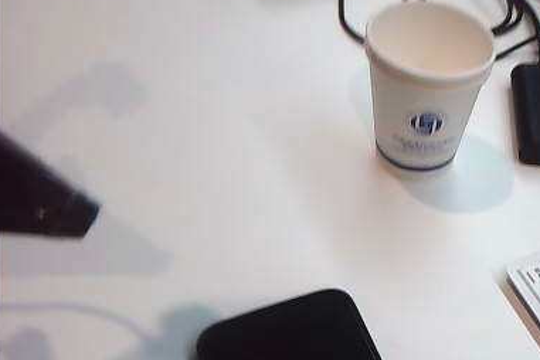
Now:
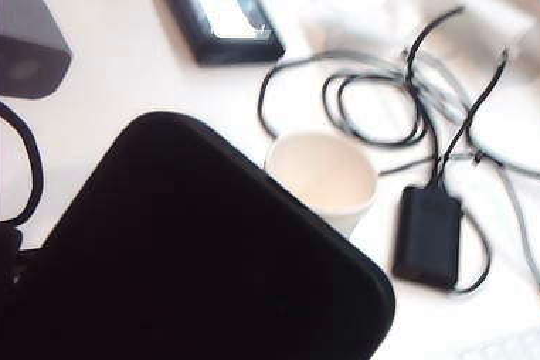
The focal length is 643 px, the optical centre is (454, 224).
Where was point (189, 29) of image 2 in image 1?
out of view
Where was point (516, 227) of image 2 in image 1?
out of view
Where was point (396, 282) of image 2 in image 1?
[525, 169]
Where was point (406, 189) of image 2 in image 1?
[514, 70]
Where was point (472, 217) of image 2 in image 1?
out of view
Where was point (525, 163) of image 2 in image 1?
out of view
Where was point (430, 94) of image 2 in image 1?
out of view
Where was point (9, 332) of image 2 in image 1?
moved
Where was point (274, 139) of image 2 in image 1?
[363, 45]
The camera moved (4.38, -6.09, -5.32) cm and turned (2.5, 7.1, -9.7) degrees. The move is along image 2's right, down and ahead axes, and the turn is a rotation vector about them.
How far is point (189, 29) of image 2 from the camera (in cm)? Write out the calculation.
Same point in image 1: out of view, so can't triangulate
Depth ≈ 57.7 cm
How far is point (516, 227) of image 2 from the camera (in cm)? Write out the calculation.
Same point in image 1: out of view, so can't triangulate
Depth ≈ 58.9 cm
